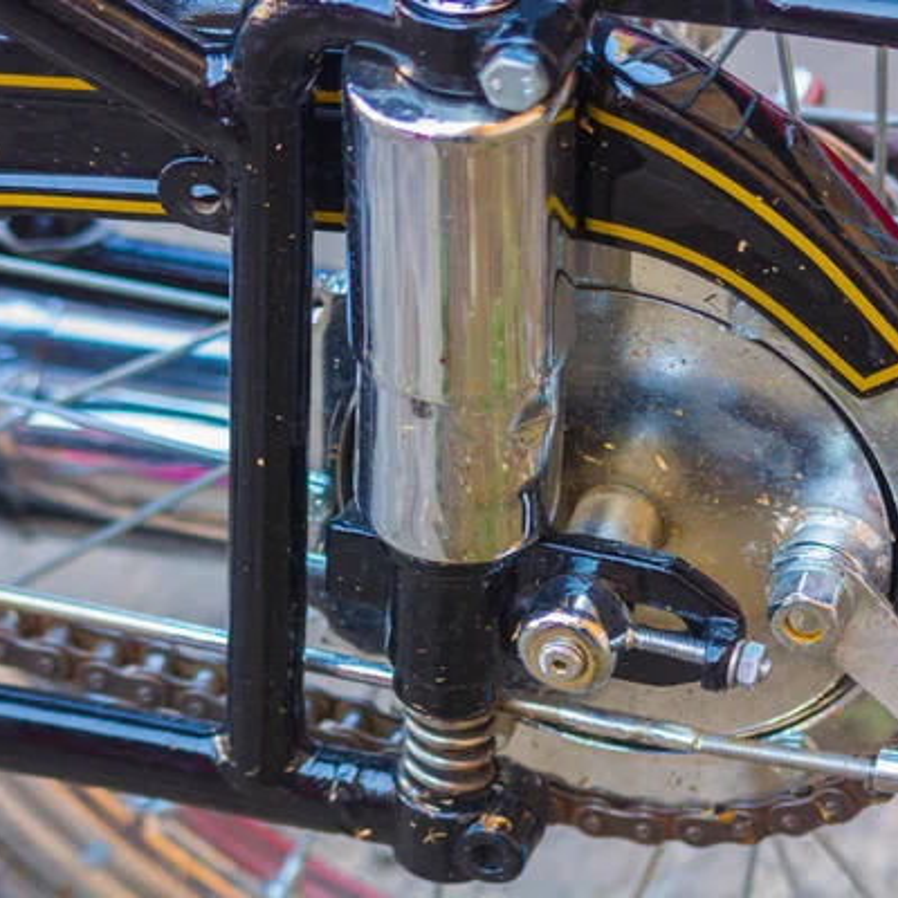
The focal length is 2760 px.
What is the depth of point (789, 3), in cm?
70.4
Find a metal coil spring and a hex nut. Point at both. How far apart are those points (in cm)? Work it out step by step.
Metal coil spring: pixel (447, 755), depth ~ 81.4 cm
Hex nut: pixel (566, 649), depth ~ 76.8 cm
Difference across the image ~ 4.8 cm
Depth difference = 81.4 - 76.8 = 4.6 cm
Straight-line distance = sqrt(difference across the image**2 + depth difference**2) = sqrt(4.8**2 + 4.6**2) = 6.6 cm
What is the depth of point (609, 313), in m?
0.794
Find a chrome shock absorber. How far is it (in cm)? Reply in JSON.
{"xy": [454, 418], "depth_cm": 72.0}
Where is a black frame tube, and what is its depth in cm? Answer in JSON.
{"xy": [270, 450], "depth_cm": 76.9}
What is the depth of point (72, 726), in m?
0.882
